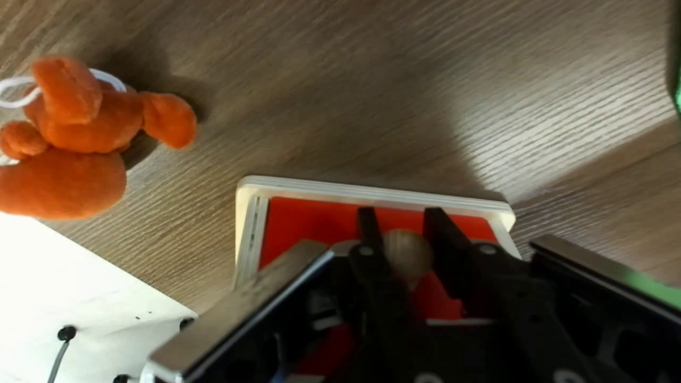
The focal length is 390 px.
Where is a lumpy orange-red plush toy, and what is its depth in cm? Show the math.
Location: (65, 181)
Edges: (66, 219), (113, 87)
Size in the image = sqrt((113 - 66)**2 + (219 - 87)**2) = 140 px
Physical size ~ 5.7 cm
Depth = focal length * physical size / size in the image = 390 * 5.7 / 140 = 15.9 cm
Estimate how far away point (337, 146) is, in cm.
18.7
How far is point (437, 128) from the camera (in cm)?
18.0
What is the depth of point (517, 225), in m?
0.221
